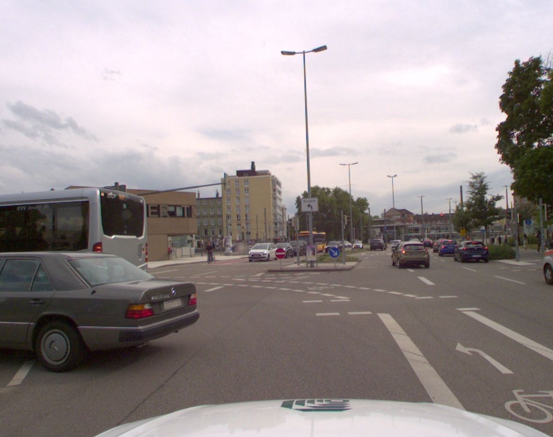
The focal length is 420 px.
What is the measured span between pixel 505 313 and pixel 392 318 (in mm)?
2390

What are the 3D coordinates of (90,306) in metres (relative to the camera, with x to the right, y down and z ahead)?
(-2.20, 1.04, 5.12)

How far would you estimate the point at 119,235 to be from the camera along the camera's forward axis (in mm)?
13189

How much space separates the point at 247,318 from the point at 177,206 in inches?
1603

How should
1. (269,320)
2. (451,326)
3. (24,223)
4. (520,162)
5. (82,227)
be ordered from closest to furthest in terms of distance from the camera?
(451,326)
(269,320)
(82,227)
(24,223)
(520,162)

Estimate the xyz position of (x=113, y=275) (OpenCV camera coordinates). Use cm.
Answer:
(-224, 79, 599)

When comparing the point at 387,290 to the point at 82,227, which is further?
the point at 82,227

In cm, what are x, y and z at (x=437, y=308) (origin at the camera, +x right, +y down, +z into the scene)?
(360, 198, 896)

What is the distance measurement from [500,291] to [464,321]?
5.05m

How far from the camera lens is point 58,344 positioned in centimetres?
517

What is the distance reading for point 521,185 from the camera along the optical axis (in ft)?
97.9

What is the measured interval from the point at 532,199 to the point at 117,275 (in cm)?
4050

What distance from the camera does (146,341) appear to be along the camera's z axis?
503 centimetres

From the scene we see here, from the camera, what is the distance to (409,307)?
29.7 feet

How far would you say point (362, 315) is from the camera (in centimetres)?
827

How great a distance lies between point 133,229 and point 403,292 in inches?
344

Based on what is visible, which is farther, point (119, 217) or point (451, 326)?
point (119, 217)

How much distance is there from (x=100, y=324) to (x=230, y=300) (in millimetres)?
6282

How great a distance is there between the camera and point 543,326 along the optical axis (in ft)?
22.0

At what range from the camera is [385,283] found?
14274mm

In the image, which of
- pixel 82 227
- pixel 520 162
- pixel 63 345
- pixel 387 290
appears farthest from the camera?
pixel 520 162

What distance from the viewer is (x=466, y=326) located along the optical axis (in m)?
6.96

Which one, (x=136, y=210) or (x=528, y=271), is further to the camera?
(x=528, y=271)
